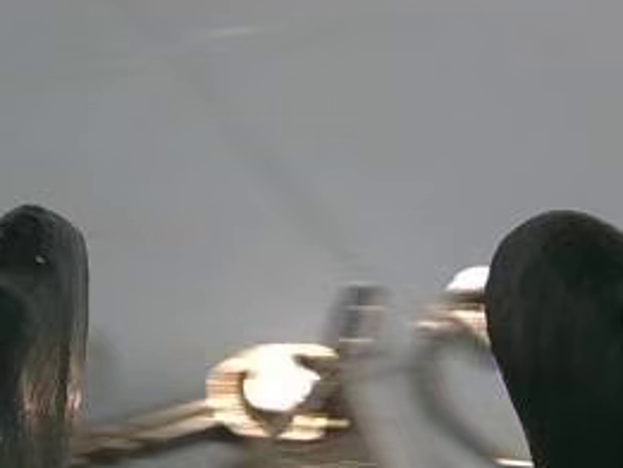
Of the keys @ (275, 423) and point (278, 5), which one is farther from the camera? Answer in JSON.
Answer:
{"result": "point (278, 5)"}
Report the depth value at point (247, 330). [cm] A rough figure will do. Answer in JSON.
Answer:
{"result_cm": 18}
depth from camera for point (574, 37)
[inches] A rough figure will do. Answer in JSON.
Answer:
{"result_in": 12}
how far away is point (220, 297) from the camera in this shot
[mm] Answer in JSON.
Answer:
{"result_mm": 185}
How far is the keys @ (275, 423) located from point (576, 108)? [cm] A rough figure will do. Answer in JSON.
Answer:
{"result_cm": 15}
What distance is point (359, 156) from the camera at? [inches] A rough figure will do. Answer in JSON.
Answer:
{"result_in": 9}
